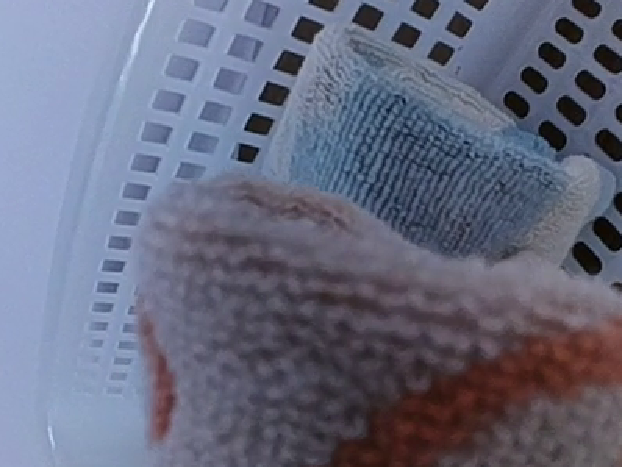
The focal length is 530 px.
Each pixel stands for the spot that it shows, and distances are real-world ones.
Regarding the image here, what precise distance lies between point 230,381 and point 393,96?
0.063m

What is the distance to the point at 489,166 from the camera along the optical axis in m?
0.097

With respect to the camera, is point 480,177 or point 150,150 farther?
point 150,150

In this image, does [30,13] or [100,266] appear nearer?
[100,266]

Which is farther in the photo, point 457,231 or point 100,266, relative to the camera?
point 100,266

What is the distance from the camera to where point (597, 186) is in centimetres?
10.5

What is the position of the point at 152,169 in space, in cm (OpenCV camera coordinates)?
(-4.7, -1.9, 15.1)

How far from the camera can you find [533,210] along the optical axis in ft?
0.332

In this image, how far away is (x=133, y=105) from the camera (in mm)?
136

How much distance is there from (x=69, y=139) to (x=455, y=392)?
0.254 metres

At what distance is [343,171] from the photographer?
0.347ft

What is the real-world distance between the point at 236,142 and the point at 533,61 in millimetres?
93

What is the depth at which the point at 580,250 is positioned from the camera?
0.447ft

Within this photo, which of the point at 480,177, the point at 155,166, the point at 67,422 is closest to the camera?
the point at 480,177

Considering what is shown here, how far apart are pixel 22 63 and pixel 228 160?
14.9cm

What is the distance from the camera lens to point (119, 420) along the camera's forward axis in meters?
0.220

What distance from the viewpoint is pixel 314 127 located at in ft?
0.361

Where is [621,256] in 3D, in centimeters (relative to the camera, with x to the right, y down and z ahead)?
(8.3, 0.5, 12.6)

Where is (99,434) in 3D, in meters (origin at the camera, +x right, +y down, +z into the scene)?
(-0.098, 0.090, 0.216)

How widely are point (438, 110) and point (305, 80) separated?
0.032 m

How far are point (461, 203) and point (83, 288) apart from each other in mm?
132

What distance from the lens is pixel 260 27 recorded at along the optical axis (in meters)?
0.133

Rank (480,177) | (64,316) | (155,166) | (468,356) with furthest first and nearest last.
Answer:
(64,316)
(155,166)
(480,177)
(468,356)
